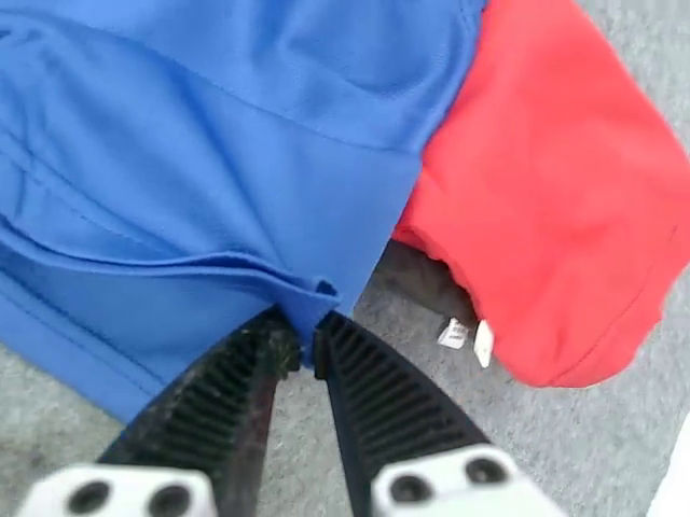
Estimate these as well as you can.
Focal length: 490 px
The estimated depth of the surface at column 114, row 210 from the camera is 14.1 cm.
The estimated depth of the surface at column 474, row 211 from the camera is 17.0 cm.
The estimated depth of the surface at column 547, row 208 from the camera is 20.0 cm.
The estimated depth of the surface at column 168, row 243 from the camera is 14.5 cm.
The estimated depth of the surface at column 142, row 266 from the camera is 14.2 cm.
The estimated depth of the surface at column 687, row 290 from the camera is 39.8 cm.
